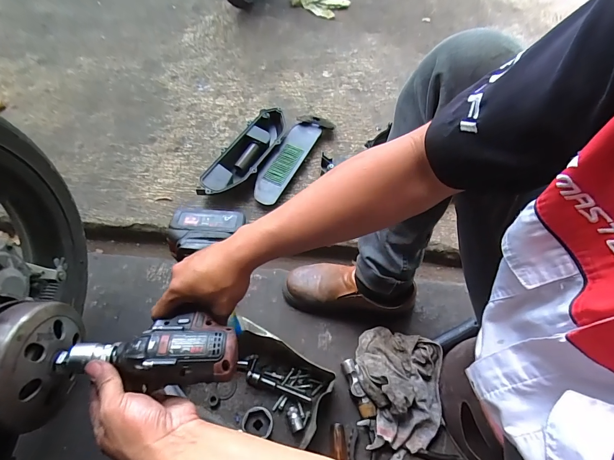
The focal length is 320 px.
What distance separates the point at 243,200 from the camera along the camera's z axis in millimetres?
900

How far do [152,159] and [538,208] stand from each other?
1.011 m

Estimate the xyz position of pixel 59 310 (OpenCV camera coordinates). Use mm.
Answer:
(-285, 93, 373)

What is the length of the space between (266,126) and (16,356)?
0.828m

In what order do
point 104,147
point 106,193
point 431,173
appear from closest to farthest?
point 431,173 → point 106,193 → point 104,147

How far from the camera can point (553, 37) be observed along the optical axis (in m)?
0.237

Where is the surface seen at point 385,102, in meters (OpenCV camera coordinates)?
(0.270, -0.436, 1.106)

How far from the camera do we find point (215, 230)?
1.535ft

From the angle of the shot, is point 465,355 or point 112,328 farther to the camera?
point 112,328

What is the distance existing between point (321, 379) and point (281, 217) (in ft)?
1.343

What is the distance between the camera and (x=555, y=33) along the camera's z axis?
23.6 centimetres

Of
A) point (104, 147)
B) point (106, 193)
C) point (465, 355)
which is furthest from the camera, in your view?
point (104, 147)

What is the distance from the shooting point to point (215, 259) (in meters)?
0.379

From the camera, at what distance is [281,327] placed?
0.694m

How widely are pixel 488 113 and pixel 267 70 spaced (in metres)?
1.100

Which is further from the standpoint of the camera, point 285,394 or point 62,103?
point 62,103

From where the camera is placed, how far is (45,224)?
0.547 meters

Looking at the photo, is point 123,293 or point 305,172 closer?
point 123,293

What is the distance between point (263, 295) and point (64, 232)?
39.4 centimetres

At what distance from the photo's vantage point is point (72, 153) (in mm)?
996

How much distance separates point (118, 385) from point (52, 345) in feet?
0.297

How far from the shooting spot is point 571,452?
0.639 feet

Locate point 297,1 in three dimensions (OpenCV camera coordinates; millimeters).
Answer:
(-40, -981, 1383)
